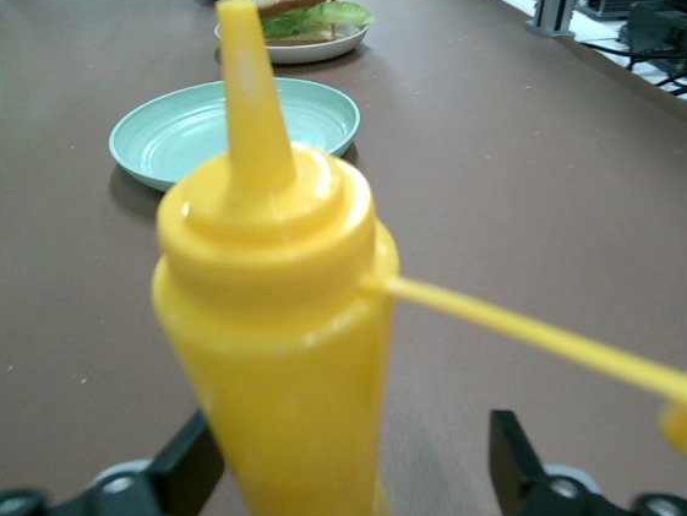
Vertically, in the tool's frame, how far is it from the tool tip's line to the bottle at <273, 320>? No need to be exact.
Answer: Up: 6 cm.
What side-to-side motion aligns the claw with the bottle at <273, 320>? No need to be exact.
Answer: Left: 1 cm.
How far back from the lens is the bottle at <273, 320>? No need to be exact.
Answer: Roughly 8 cm.
